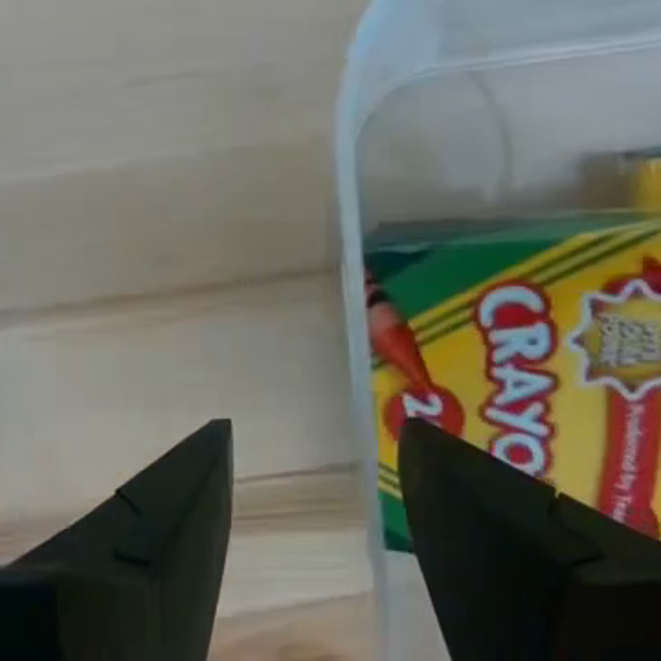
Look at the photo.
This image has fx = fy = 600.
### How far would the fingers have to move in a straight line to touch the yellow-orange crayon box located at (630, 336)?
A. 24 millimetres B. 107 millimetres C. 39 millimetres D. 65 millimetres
D. 65 millimetres

